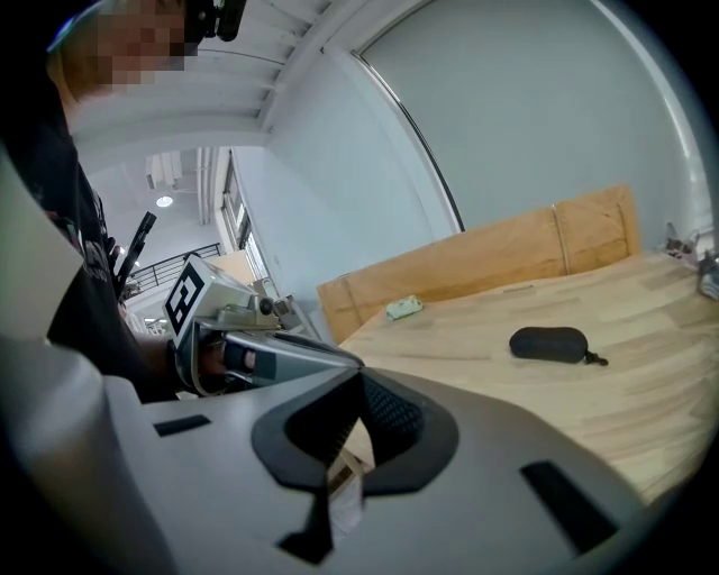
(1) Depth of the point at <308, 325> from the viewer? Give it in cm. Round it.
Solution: 142
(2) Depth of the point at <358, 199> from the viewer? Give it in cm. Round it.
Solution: 99
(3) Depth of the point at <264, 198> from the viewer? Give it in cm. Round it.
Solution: 178
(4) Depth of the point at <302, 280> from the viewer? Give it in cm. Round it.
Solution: 175
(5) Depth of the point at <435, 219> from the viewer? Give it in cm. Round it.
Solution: 74
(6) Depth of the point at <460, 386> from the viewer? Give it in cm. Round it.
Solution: 29
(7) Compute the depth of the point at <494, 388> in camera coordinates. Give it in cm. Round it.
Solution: 24
